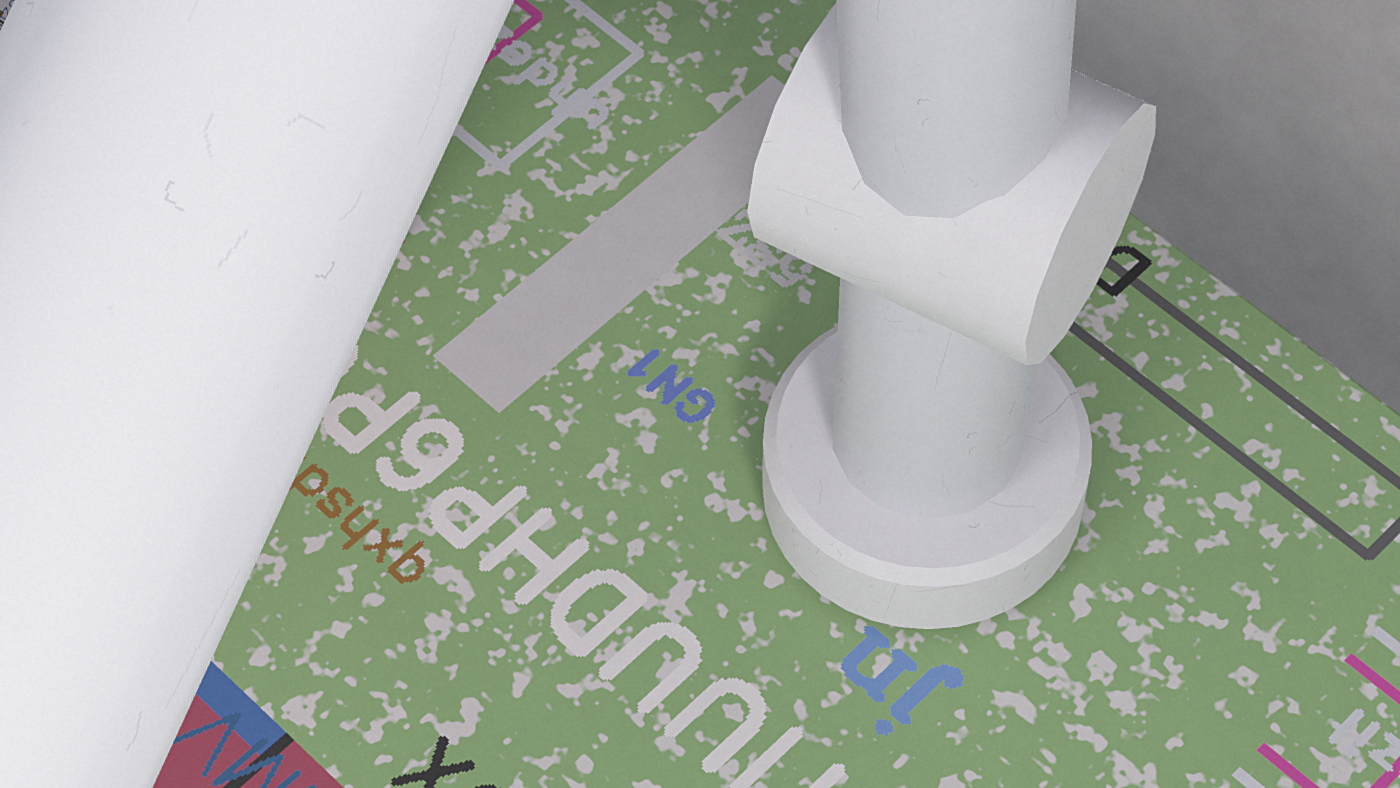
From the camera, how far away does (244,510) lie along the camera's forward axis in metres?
0.40

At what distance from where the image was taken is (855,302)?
86.7 cm

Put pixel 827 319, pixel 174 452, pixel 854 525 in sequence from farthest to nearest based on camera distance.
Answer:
pixel 827 319 > pixel 854 525 > pixel 174 452

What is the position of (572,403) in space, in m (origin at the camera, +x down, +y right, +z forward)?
(0.003, -0.040, 1.003)

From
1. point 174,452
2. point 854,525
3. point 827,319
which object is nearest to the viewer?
point 174,452

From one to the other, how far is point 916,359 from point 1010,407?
4.7 centimetres

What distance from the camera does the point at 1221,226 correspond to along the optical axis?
1.65 meters

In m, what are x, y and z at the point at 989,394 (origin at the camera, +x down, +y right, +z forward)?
(0.000, 0.081, 0.886)

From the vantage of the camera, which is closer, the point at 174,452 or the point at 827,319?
the point at 174,452

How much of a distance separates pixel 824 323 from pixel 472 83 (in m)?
0.60

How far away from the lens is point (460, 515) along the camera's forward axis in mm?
983

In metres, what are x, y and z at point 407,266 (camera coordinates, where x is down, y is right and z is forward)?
(-0.041, -0.095, 1.031)

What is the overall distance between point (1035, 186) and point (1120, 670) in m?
0.21

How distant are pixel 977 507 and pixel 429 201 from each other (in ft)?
0.73

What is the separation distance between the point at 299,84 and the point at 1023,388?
0.54 m

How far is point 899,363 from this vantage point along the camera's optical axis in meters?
0.87

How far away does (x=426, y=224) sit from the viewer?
1.04 m

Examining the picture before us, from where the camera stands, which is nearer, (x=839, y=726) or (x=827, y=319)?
(x=839, y=726)

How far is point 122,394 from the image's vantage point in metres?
0.38

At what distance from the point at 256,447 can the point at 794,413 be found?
0.57m

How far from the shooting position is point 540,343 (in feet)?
3.33

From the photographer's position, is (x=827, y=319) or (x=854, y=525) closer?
(x=854, y=525)

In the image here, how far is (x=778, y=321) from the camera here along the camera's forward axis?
101.8 centimetres
